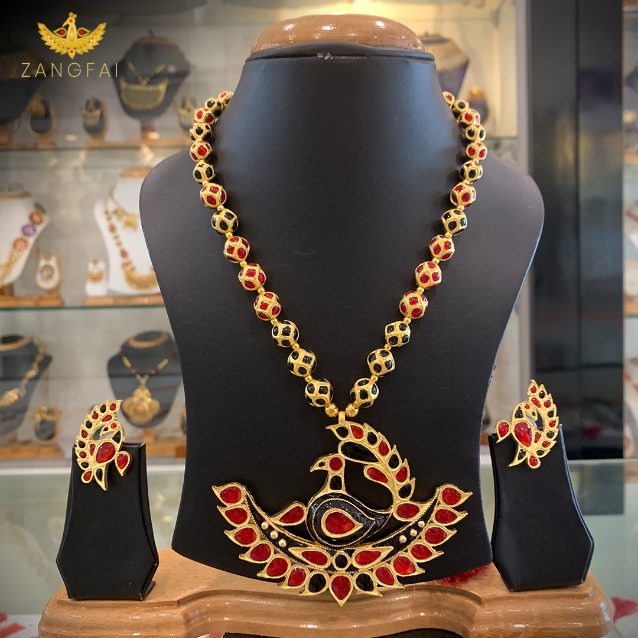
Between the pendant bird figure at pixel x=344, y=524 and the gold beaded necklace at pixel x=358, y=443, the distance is 0.036 meters.
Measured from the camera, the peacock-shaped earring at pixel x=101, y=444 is 0.434 meters away.
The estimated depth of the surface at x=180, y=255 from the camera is 0.435 meters.
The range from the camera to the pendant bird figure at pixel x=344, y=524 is 0.418 meters.
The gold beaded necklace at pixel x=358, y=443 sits 0.419 meters from the camera.
